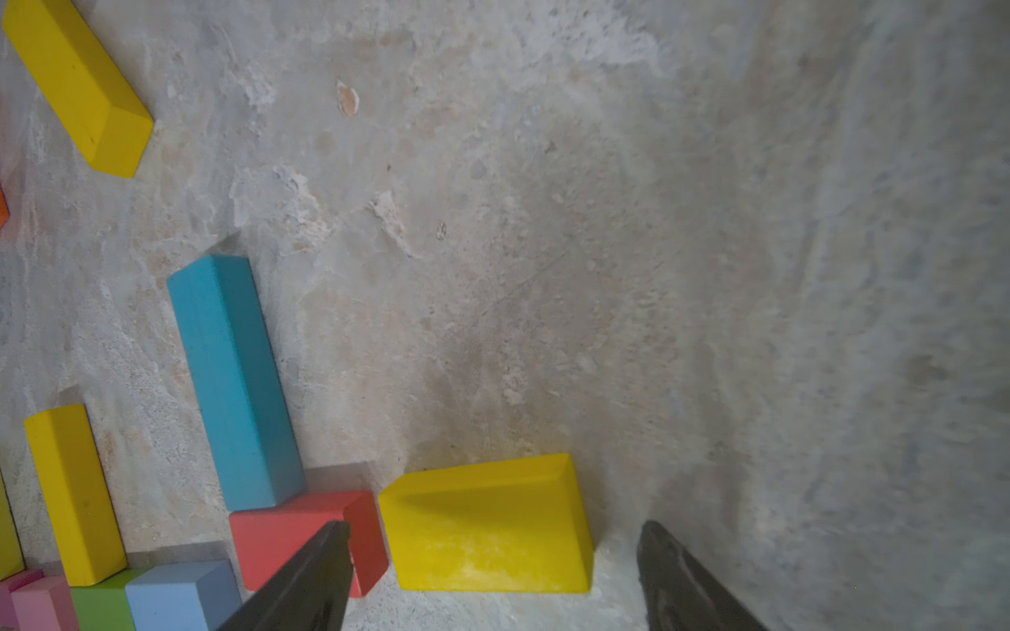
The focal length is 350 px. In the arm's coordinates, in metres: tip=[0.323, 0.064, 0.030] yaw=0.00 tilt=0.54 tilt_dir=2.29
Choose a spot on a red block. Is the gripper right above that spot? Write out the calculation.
Red block: pixel (280, 537)
Where the gripper would land: (495, 531)
Offset right in the picture ≈ -0.085 m
Offset up in the picture ≈ -0.021 m
Picture right, in the arm's axes = (cos(yaw), sin(yaw)) = (cos(0.00), sin(0.00)) = (1.000, 0.000)
Picture up, in the arm's axes = (-sin(yaw), cos(yaw)) = (0.000, 1.000)
Move = offset right × picture right + offset up × picture up = -0.085 × (1.000, 0.000) + (-0.021) × (0.000, 1.000) = (-0.085, -0.021) m
Target = tip + move = (0.323, 0.064) + (-0.085, -0.021) = (0.238, 0.043) m
Length of the move = √((-0.085)² + (-0.021)²) = 0.088 m
Lined up (within 0.02 m)? 0.088 ≥ 0.02, so no
